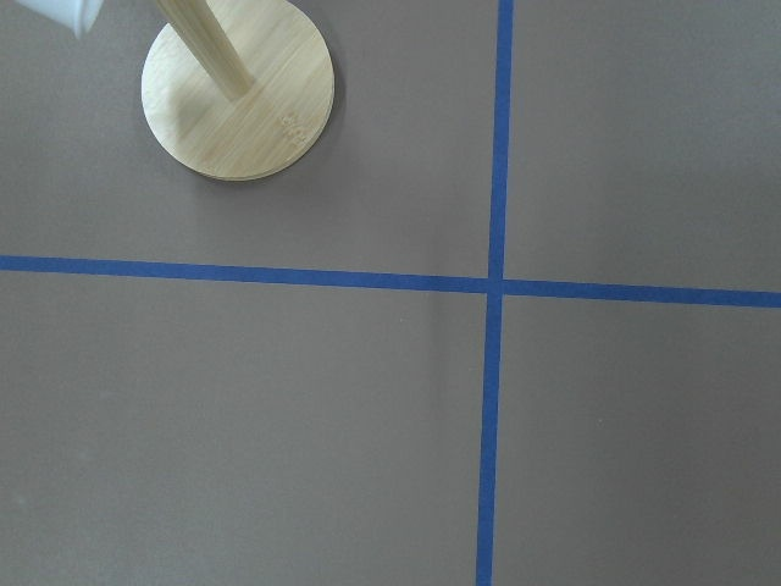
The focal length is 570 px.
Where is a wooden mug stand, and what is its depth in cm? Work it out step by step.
Location: (237, 79)
Endpoints: (142, 90), (333, 90)
Size in pixels = 333 - 142 = 191 px
True size ≈ 12.7 cm
Depth = focal length · true size / size in pixels = 570 · 12.7 / 191 = 37.9 cm
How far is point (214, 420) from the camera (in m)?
0.368
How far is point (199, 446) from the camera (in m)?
0.367
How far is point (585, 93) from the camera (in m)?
0.374
